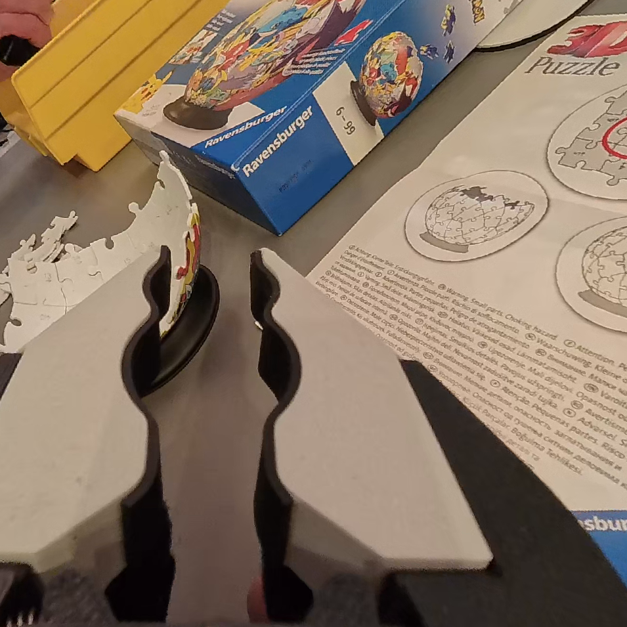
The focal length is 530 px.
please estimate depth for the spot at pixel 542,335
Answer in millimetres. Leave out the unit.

181

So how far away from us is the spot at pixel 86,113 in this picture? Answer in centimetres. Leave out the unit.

41.4

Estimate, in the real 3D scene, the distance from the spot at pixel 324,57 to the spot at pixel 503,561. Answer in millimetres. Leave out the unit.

240

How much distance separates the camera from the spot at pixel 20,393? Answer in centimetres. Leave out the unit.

7.8

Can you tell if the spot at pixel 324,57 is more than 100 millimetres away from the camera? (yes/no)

yes

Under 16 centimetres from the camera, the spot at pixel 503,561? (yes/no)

yes

